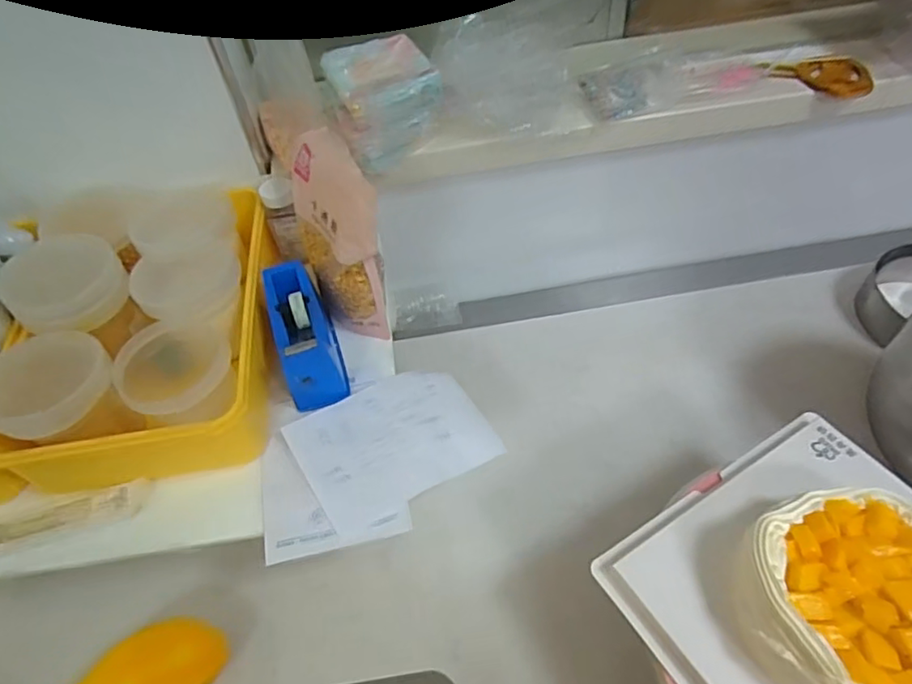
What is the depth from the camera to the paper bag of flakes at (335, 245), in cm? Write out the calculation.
Opposite edges: (325, 126), (351, 331)
Actual size across the view ≈ 21.3 cm
Size in pixels = √((351 − 325)² + (331 − 126)²) = 207 px
Focal length ≈ 590 px
Distance from the camera = focal length × actual size ÷ size in pixels = 590 × 21.3 ÷ 207 = 60.7 cm
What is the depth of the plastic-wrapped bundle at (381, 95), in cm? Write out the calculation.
Opposite edges: (356, 44), (396, 164)
Actual size across the view ≈ 13.9 cm
Size in pixels = √((396 − 356)² + (164 − 44)²) = 126 px
Distance from the camera = focal length × actual size ÷ size in pixels = 590 × 13.9 ÷ 126 = 65.1 cm
